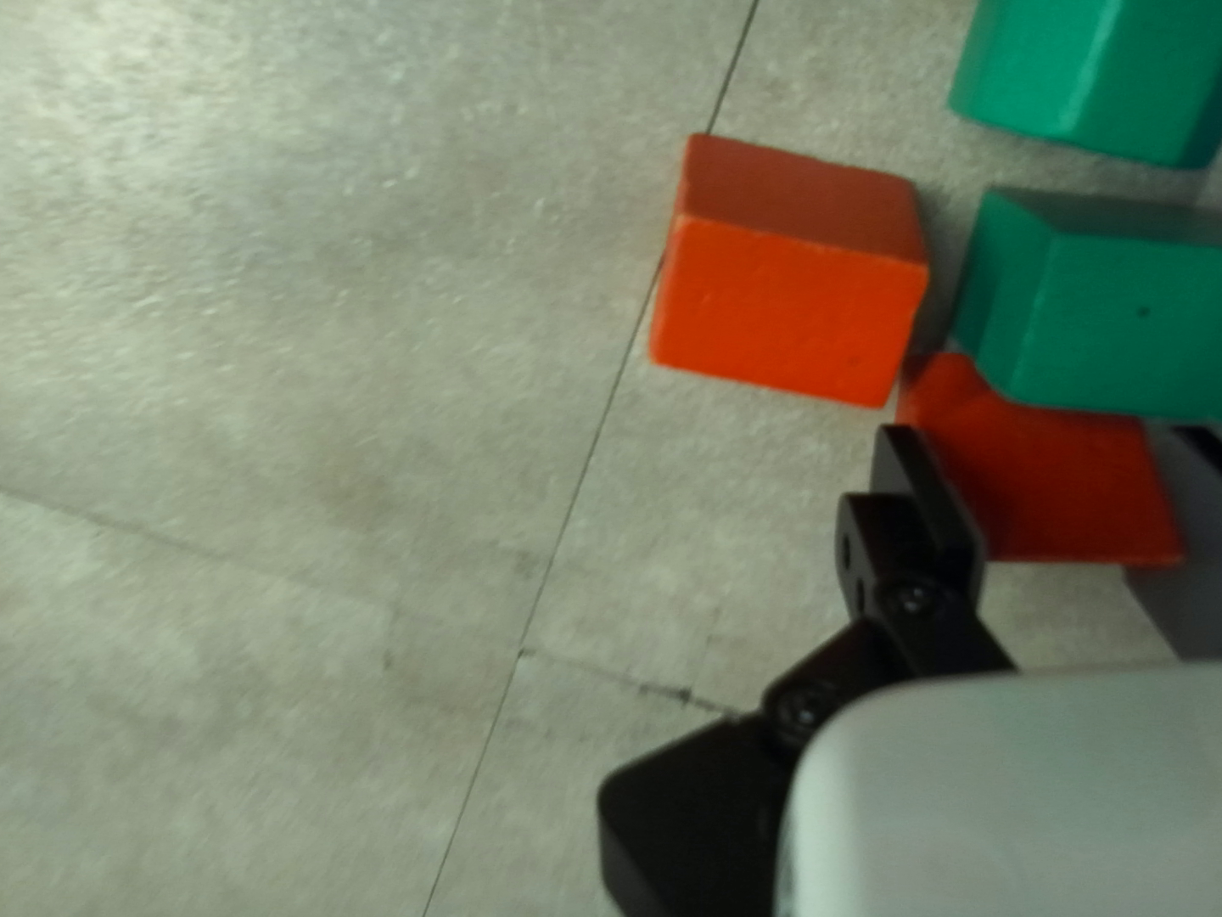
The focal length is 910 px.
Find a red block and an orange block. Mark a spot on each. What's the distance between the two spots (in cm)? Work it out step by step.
Red block: pixel (1072, 500), depth ≈ 15.0 cm
Orange block: pixel (783, 315), depth ≈ 14.0 cm
Offset in the image plane ≈ 5.7 cm
Depth offset = 15.0 − 14.0 = 1.0 cm
Straight-line distance = √(offset in the image plane² + depth offset²) = √(5.7² + 1.0²) = 5.8 cm
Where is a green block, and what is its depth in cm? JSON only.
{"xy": [1148, 331], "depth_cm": 13.3}
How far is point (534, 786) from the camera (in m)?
0.231
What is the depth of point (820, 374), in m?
0.144
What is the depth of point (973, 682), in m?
0.082
